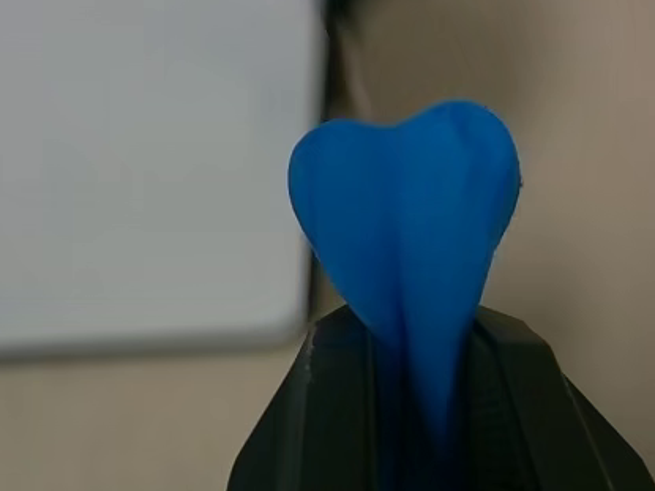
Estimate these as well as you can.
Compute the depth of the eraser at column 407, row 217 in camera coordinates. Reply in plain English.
Around 8 centimetres.

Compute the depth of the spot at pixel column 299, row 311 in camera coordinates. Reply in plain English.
Around 19 centimetres.

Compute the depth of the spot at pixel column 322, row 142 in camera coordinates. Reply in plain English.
Around 9 centimetres.

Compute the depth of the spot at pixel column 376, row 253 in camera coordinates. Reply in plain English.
Around 8 centimetres.

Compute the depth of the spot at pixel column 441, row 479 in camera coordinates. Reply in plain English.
Around 8 centimetres.

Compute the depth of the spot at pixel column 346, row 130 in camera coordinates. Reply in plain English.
Around 9 centimetres.

